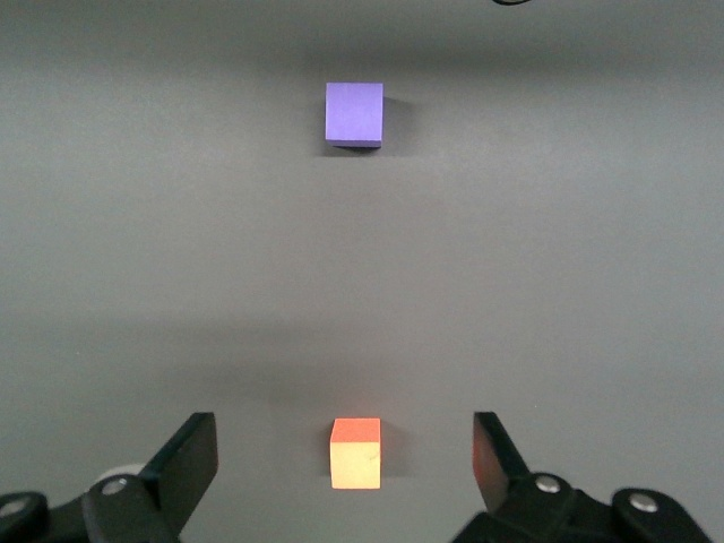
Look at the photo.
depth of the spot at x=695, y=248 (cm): 53
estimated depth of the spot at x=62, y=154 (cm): 54
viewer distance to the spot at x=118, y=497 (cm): 10
